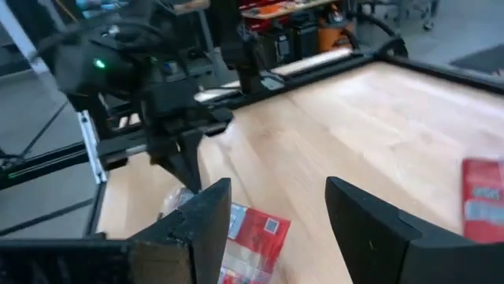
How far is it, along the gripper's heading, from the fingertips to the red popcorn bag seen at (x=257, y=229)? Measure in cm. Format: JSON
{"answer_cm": 11.6}
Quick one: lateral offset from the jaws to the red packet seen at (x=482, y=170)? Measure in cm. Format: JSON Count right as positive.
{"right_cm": 27.9}
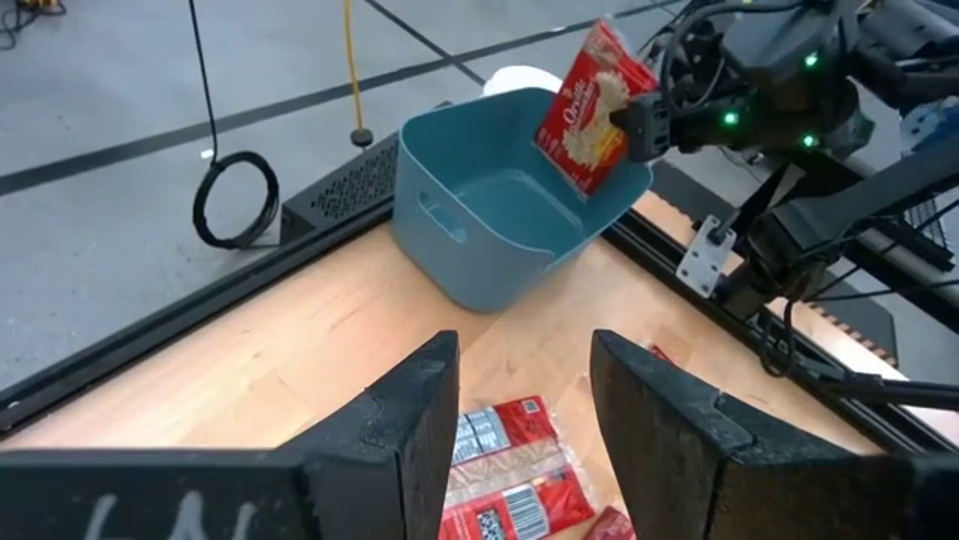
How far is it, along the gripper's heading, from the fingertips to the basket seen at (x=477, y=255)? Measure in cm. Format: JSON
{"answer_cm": 30.2}
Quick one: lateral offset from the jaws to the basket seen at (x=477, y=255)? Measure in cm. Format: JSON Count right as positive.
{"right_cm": -1.7}
